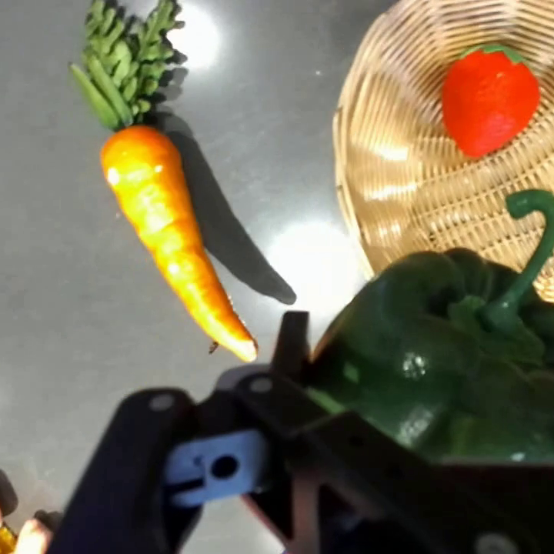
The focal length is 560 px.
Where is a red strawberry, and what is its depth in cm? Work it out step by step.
Pixel: (491, 95)
Endpoints: (446, 126), (527, 67)
Apparent size = √((527 - 446)² + (126 - 67)²) = 100 px
Real size ≈ 4.4 cm
Distance from the camera = focal length × real size / apparent size = 560 × 4.4 / 100 = 24.6 cm
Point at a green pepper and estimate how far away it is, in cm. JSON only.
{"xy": [460, 360], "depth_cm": 13.6}
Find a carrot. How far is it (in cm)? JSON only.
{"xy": [128, 55], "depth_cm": 30.1}
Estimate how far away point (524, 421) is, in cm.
13.3
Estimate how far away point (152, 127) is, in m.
0.323
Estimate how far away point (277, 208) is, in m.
0.329
